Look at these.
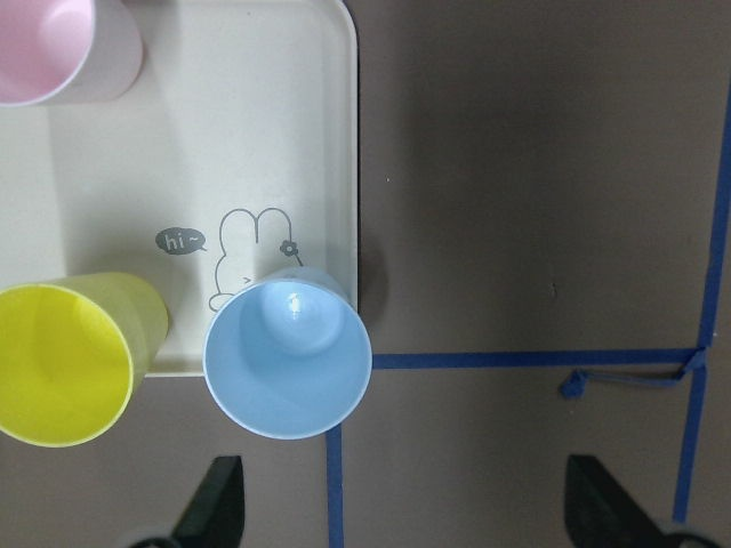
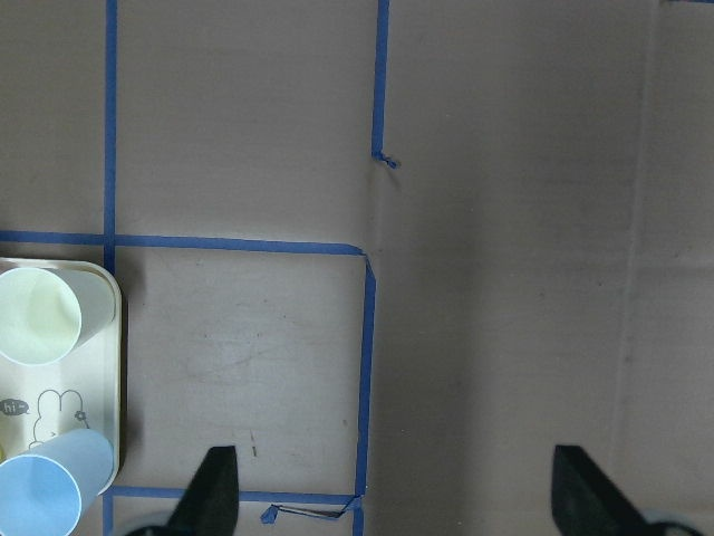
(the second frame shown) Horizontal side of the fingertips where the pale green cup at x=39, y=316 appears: left
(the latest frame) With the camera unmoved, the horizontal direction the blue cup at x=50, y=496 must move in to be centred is right.
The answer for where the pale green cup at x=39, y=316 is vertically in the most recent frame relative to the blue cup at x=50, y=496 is up.
